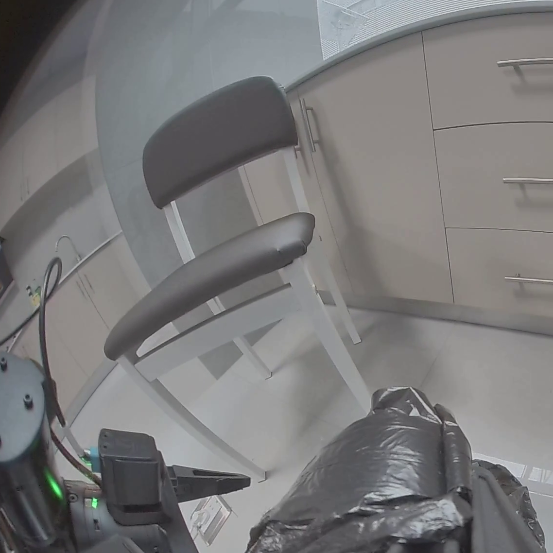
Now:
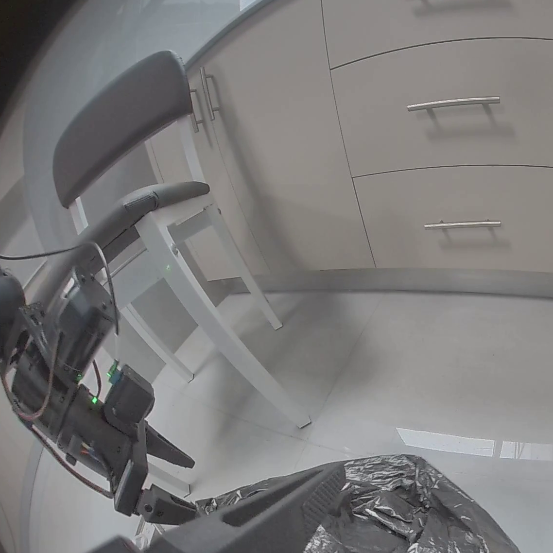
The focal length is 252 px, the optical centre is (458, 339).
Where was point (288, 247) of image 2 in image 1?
[375, 274]
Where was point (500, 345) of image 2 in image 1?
out of view
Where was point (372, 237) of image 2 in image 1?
[455, 279]
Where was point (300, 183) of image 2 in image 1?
[396, 224]
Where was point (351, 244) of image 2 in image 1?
[435, 281]
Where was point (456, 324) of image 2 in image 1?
[519, 361]
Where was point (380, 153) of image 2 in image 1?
[473, 212]
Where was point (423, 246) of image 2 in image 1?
[499, 292]
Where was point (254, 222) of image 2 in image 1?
[345, 248]
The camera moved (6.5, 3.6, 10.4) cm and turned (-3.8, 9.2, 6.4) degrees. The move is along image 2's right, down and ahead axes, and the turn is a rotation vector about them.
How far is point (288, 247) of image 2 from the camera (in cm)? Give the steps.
Same point in image 1: (375, 274)
Lens distortion: too large to triangulate
Depth: about 58.3 cm
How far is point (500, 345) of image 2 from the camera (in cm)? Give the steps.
Same point in image 1: out of view, so can't triangulate
Depth: about 54.5 cm
